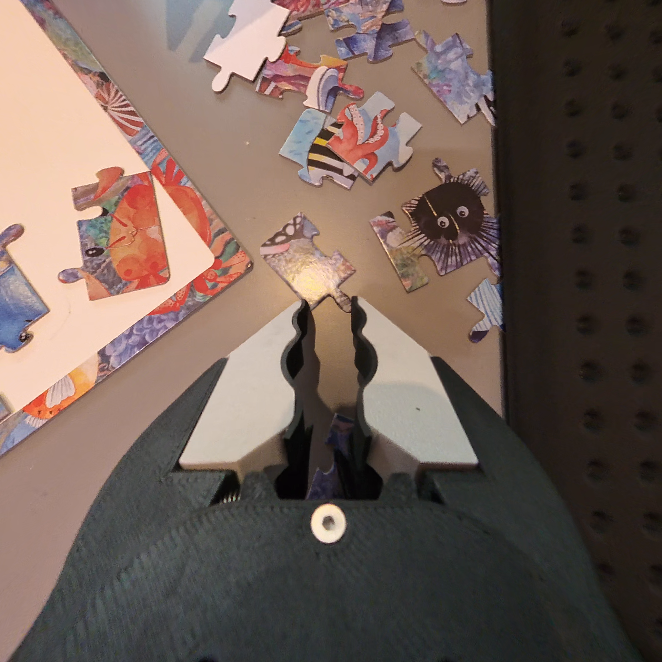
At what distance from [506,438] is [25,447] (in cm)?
22.7

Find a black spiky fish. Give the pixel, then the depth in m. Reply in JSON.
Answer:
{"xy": [447, 226], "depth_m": 0.156}

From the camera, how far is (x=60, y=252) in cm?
16.0

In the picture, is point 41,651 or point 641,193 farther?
point 641,193

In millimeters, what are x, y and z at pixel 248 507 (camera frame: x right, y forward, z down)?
(-15, 51, 33)

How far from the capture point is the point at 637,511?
122 millimetres

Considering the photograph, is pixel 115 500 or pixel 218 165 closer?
pixel 115 500

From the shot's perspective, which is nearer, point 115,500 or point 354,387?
point 115,500

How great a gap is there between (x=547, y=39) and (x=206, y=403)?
0.770ft

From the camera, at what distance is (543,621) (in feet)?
0.128

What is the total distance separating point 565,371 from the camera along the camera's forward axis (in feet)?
0.422

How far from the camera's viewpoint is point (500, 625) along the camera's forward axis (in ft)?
0.127

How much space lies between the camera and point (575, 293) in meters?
0.131

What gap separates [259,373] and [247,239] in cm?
10.1

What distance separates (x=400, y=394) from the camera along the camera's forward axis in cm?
8.0

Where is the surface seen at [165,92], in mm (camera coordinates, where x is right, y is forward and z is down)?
(-99, 167, -143)

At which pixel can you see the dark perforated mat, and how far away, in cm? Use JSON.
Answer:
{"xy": [580, 250], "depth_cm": 13.3}

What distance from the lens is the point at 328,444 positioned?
5.83 inches

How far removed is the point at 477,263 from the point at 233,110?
6.65 inches
